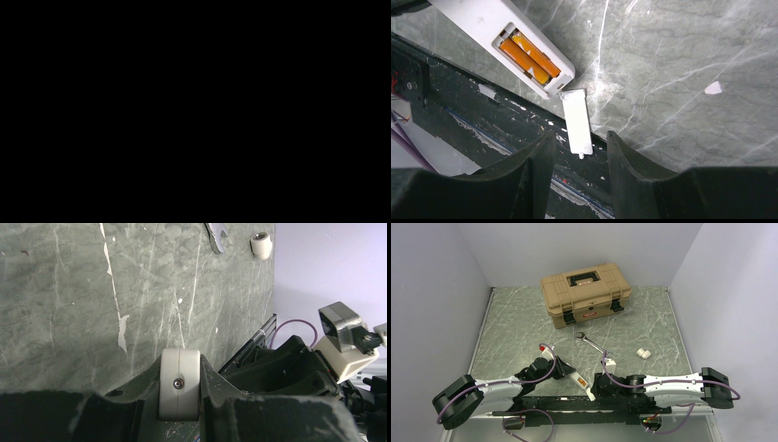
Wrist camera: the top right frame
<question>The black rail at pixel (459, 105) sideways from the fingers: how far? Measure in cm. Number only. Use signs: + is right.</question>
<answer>-16.8</answer>
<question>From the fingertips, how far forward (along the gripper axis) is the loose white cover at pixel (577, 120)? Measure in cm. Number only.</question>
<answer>2.9</answer>
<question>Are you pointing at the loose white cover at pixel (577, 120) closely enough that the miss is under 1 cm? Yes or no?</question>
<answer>no</answer>
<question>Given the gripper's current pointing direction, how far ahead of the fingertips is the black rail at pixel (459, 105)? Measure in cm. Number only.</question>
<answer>9.2</answer>
